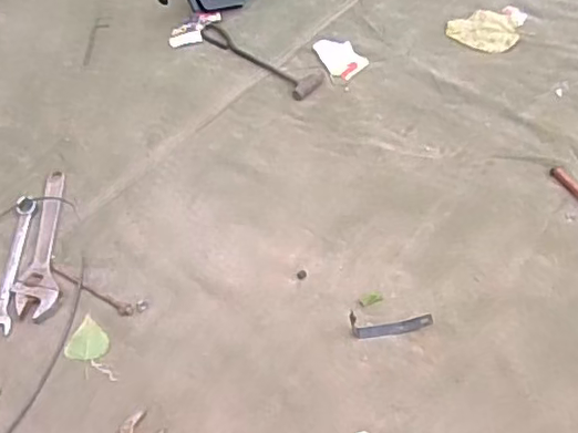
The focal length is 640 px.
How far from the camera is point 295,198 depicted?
100.5 centimetres

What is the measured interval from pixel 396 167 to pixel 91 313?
20.48 inches

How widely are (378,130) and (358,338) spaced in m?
0.392

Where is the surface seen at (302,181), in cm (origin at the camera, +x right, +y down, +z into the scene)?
(2.2, -5.7, 102.3)

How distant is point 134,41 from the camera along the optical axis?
1233mm

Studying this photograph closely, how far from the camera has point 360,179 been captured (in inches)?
40.04

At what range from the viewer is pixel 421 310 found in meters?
0.877

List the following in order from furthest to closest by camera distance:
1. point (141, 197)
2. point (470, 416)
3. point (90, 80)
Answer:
1. point (90, 80)
2. point (141, 197)
3. point (470, 416)

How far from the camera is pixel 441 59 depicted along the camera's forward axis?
46.83 inches

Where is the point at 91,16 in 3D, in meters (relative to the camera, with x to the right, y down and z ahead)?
(-0.397, -0.403, 1.278)

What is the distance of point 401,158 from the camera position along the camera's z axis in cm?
104.2

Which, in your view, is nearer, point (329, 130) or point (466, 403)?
point (466, 403)

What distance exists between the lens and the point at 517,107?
111.2 cm

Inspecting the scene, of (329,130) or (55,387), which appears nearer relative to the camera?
(55,387)

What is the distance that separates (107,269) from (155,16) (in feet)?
1.893

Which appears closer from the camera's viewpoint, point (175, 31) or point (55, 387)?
point (55, 387)

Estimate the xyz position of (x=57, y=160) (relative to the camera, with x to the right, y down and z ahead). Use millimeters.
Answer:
(-392, -95, 1075)

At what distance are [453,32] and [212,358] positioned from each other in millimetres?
785

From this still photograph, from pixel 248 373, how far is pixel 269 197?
29.4cm

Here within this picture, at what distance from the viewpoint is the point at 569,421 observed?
790 mm

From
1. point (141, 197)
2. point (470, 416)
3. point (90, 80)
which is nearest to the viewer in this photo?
point (470, 416)

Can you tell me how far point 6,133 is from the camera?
3.637 ft

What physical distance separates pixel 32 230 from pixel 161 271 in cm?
22.4
